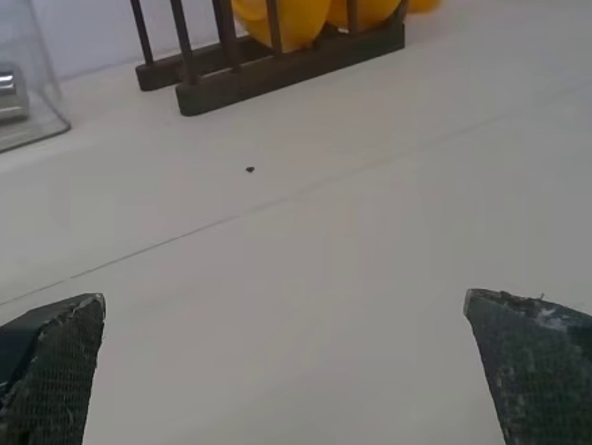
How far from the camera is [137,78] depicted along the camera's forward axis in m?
0.47

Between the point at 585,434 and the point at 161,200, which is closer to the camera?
the point at 585,434

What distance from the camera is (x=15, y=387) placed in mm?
61

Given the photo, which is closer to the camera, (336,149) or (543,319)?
(543,319)

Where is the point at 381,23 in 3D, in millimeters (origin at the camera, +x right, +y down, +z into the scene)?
(70, -166, 468)

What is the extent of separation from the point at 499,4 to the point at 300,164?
1.256 ft

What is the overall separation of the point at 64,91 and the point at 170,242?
1.108 feet

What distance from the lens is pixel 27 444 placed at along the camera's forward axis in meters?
0.06

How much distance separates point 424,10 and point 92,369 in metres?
0.57

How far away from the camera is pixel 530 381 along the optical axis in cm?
8.3

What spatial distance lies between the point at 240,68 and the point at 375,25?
0.434 ft

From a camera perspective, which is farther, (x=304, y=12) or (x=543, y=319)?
(x=304, y=12)

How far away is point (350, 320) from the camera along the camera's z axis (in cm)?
18.5

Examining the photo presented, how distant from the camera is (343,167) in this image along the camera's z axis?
290mm

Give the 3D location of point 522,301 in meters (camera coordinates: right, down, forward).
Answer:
(0.038, 0.014, 0.093)

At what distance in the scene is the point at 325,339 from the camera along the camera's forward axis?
17.8 cm

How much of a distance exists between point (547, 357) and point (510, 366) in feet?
0.04

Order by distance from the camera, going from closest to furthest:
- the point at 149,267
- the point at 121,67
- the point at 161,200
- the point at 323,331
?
the point at 323,331 → the point at 149,267 → the point at 161,200 → the point at 121,67

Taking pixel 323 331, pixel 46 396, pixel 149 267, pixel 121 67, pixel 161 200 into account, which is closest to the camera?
pixel 46 396

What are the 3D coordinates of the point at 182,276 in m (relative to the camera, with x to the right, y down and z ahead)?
(-0.048, 0.023, 0.221)

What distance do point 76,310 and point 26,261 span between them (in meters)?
0.18

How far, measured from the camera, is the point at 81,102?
46.6 cm

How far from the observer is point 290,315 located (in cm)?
19.1
